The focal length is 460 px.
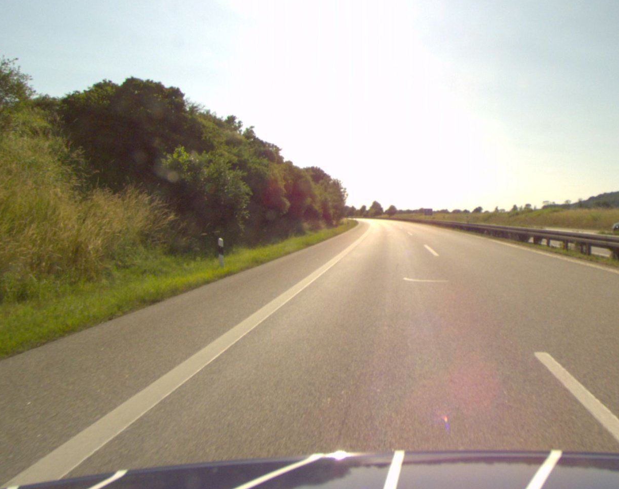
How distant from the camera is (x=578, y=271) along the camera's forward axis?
10.7 metres

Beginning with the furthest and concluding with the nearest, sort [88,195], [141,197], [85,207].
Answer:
1. [141,197]
2. [88,195]
3. [85,207]

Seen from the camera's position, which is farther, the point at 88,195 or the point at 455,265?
the point at 88,195

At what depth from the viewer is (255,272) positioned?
15035 millimetres

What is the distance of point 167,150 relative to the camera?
25.3 meters

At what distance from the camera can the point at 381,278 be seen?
12164mm

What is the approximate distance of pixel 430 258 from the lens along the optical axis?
1620cm

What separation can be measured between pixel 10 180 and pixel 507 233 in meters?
22.6

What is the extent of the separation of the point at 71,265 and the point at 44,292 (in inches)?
90.0

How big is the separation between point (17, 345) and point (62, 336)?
21.0 inches

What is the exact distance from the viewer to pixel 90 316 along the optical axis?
884 centimetres

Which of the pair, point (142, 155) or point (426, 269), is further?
point (142, 155)

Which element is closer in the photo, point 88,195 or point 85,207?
point 85,207

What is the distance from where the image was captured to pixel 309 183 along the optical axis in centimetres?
4664

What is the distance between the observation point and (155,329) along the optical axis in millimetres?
7958

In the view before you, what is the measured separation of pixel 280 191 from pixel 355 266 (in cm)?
2049

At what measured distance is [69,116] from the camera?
25.3 meters

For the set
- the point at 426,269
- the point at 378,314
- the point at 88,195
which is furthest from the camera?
the point at 88,195

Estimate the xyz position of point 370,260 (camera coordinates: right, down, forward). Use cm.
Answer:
(236, 59, 1674)

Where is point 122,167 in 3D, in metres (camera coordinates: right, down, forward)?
(-8.43, -3.72, 23.98)

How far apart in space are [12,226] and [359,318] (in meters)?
11.2

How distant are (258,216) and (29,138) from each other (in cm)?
1385

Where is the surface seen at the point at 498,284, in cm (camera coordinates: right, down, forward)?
(429, 91, 986)
